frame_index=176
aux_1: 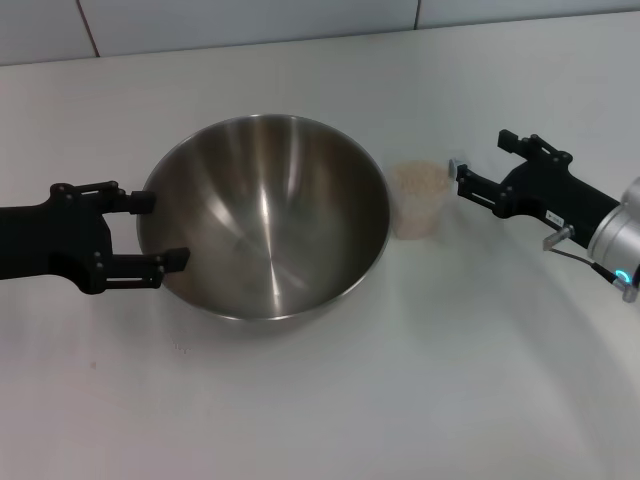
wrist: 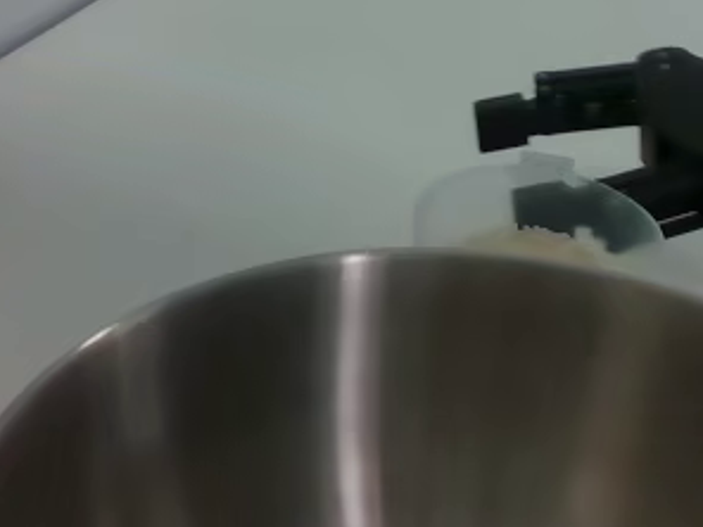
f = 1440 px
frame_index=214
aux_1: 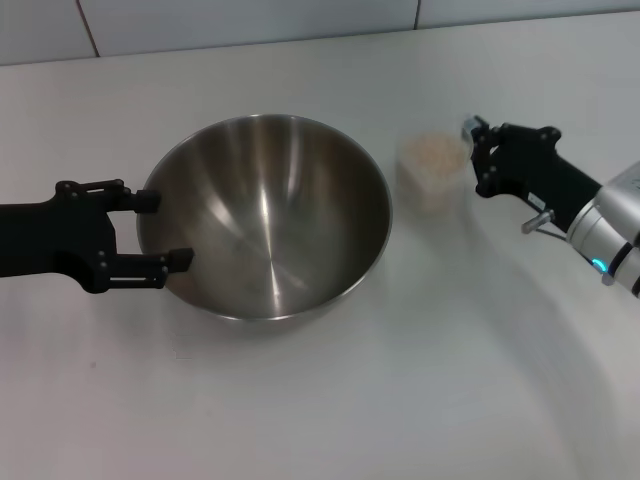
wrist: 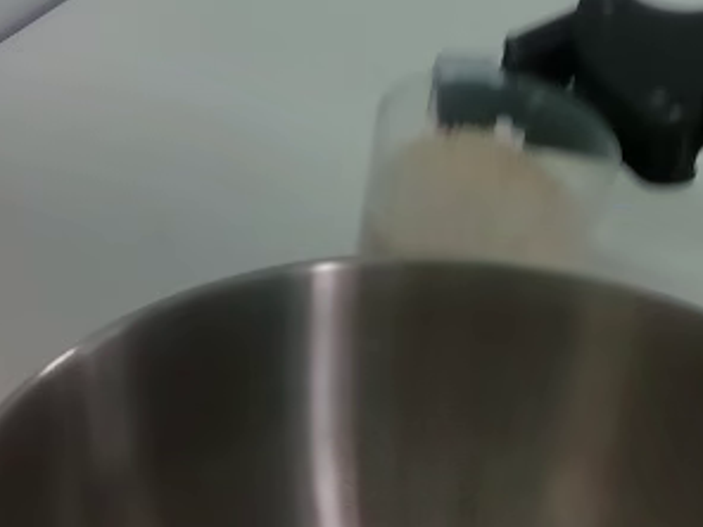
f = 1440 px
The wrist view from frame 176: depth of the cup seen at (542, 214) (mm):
447
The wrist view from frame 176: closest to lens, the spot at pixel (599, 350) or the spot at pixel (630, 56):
spot at pixel (599, 350)
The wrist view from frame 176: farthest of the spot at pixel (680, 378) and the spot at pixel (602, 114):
spot at pixel (602, 114)
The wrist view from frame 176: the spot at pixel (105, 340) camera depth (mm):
311
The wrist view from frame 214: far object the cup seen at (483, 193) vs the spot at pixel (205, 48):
spot at pixel (205, 48)
